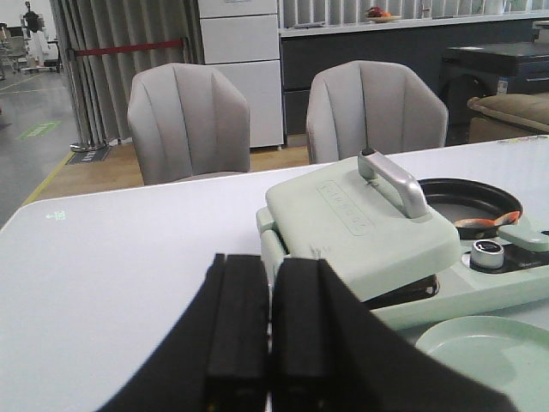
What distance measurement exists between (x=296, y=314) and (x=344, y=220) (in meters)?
0.402

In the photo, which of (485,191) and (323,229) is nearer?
(323,229)

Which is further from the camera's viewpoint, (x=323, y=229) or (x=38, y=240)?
(x=38, y=240)

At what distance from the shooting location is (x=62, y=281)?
0.609 meters

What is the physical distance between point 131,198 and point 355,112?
0.876m

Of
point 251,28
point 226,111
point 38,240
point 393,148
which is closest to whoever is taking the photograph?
point 38,240

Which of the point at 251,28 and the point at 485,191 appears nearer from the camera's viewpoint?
the point at 485,191

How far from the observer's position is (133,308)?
541 millimetres

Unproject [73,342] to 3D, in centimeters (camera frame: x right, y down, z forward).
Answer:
(-23.4, 18.0, 49.1)

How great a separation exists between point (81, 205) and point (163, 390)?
87.5 centimetres

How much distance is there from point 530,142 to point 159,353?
1175mm

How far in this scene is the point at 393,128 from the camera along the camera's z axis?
4.803 feet

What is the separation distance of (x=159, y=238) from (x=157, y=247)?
0.104 feet

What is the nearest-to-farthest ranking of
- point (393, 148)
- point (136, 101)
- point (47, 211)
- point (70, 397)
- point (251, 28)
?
1. point (70, 397)
2. point (47, 211)
3. point (393, 148)
4. point (136, 101)
5. point (251, 28)

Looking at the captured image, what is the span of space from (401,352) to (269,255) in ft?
1.449

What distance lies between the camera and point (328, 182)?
57.5 cm

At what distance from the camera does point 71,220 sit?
0.794 metres

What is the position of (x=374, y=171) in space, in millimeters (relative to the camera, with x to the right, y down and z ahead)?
(121, -19, 516)

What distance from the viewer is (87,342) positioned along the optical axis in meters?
0.492

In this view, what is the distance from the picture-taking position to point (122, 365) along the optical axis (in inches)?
17.90

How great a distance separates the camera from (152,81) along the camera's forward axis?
1.669 meters

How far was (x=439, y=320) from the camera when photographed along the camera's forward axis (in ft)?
1.481

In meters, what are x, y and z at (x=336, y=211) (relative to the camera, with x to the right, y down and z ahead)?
(0.074, 0.030, 0.506)
